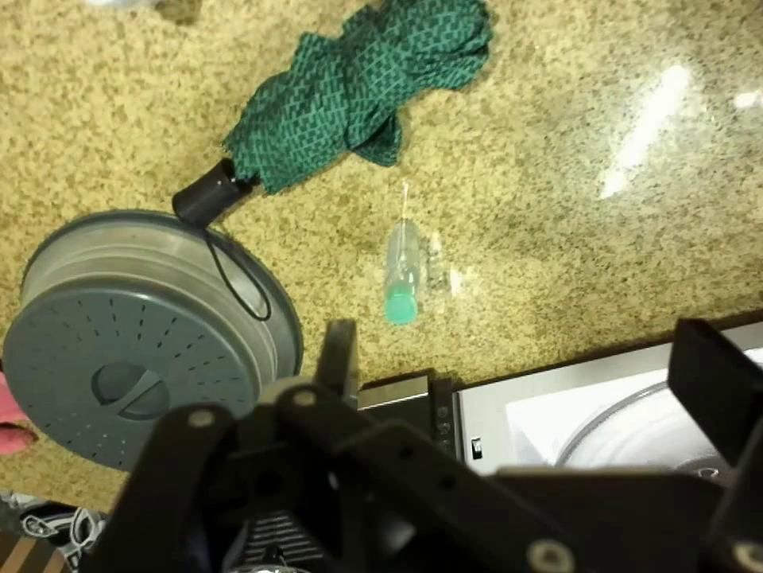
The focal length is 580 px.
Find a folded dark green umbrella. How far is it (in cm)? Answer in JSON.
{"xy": [359, 88], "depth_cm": 38.6}
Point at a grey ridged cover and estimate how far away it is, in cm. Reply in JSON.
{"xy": [129, 367], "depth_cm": 48.9}
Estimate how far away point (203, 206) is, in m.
0.455
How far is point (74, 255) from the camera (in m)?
0.481
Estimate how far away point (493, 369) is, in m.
0.586
